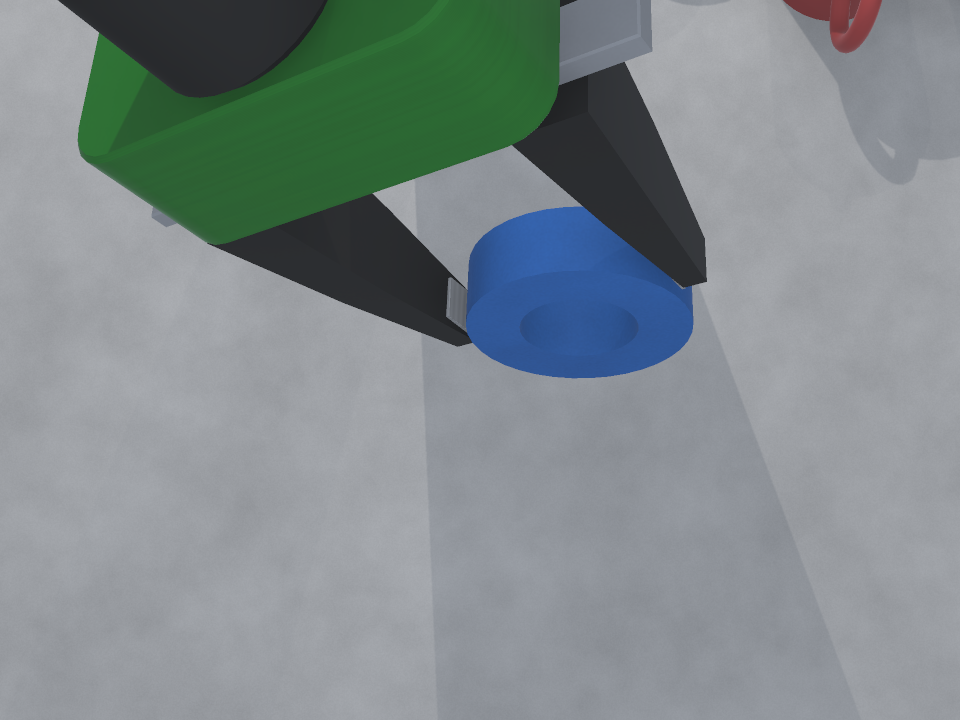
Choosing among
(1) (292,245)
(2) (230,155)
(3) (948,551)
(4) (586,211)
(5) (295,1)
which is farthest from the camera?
(3) (948,551)

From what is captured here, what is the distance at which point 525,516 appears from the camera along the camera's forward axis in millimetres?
685

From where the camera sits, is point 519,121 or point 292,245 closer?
point 519,121

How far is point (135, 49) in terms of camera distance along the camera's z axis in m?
0.237

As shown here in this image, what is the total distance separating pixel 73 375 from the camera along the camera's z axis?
27.37 inches

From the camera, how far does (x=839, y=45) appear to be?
66.7 centimetres

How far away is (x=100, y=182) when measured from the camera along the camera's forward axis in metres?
0.708

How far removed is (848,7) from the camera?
68.8 centimetres

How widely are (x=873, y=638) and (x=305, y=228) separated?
1.560 feet

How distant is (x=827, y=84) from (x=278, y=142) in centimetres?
52.2

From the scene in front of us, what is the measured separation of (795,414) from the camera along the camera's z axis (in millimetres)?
691

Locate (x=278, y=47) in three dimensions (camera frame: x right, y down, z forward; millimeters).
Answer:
(-37, -57, 238)

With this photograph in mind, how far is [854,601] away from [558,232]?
420mm

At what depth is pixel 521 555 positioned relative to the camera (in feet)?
2.240

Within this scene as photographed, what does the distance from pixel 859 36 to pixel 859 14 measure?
0.045 feet

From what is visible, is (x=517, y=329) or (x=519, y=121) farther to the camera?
(x=517, y=329)

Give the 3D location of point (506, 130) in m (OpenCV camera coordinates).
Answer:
(0.005, -0.044, 0.251)

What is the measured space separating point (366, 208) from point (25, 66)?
0.458m

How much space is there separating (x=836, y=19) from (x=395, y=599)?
15.02 inches

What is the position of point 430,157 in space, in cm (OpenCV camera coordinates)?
(-1.0, -4.0, 25.9)

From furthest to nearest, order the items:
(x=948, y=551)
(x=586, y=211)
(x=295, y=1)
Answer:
1. (x=948, y=551)
2. (x=586, y=211)
3. (x=295, y=1)

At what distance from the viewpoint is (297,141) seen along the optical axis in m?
0.256
